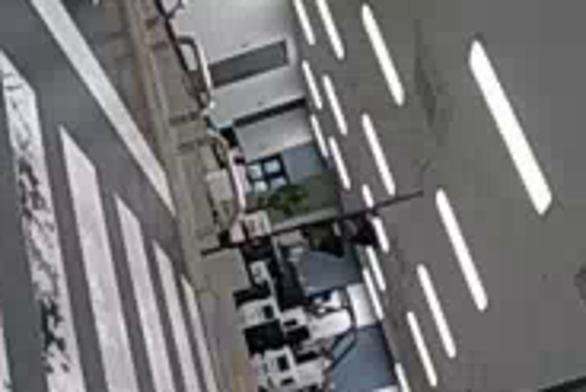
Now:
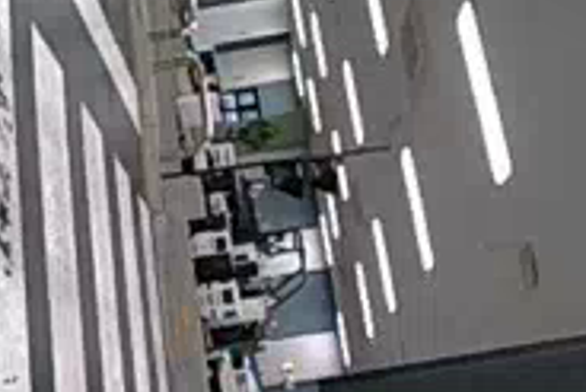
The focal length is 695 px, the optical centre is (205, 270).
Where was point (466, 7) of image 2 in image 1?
[476, 47]
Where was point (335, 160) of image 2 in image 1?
[370, 214]
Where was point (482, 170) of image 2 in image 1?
[521, 201]
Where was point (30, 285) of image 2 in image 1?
[88, 377]
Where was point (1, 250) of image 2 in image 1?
[56, 346]
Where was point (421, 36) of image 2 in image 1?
[436, 80]
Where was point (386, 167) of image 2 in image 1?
[423, 213]
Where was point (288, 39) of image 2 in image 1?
[304, 104]
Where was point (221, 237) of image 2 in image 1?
[267, 305]
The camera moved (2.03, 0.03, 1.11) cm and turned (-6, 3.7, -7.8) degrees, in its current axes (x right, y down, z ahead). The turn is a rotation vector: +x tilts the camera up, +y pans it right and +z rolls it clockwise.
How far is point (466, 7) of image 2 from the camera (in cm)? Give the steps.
In image 1: (476, 47)
Lens distortion: small
Corrected for the turn = (476, 47) rotated by (6, -3.7, 7.8) degrees = (467, 8)
Shift in x = 467 - 466 = 1 px, too small to triangulate
Depth by eye ~ 460.6 cm
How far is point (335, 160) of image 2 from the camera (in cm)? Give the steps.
In image 1: (370, 214)
Lens distortion: small
Corrected for the turn = (370, 214) rotated by (6, -3.7, 7.8) degrees = (336, 161)
Shift in x = 336 - 335 = 1 px, too small to triangulate
Depth by eye ~ 734.7 cm
